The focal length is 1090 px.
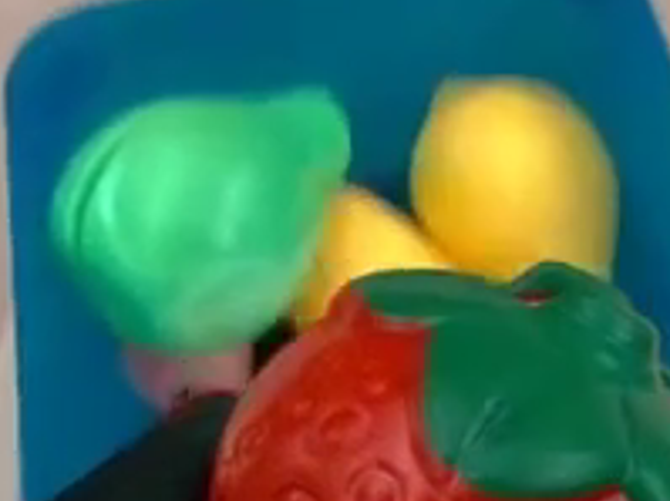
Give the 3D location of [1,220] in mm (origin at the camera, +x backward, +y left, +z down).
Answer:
(-282, 86, -8)

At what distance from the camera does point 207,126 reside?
0.197 meters

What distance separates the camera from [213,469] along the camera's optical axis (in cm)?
8.5

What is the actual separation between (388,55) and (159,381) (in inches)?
3.39

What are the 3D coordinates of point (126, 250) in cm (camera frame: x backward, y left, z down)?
(-19.2, 3.7, 0.0)

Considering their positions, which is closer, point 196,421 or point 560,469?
point 560,469

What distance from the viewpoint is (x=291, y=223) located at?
0.199 m

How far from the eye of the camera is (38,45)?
218 millimetres

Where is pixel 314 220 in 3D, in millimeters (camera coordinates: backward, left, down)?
(-205, 4, -6)

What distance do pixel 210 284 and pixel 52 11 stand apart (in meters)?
0.160

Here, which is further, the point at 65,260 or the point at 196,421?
the point at 65,260

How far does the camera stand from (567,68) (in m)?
0.235

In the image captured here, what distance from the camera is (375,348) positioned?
7.9 centimetres

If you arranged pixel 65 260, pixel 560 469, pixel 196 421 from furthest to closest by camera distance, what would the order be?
pixel 65 260 → pixel 196 421 → pixel 560 469

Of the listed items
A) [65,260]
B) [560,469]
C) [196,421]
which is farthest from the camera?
[65,260]

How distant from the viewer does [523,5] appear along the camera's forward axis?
23.2cm

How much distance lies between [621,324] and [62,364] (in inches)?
5.06

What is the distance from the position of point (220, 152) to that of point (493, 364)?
0.413 ft

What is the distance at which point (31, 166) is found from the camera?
20.4 centimetres

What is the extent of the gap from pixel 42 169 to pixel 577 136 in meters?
0.106

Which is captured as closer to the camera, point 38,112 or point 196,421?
point 196,421

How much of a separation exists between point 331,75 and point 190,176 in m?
0.058

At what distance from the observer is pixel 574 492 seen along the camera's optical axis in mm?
70
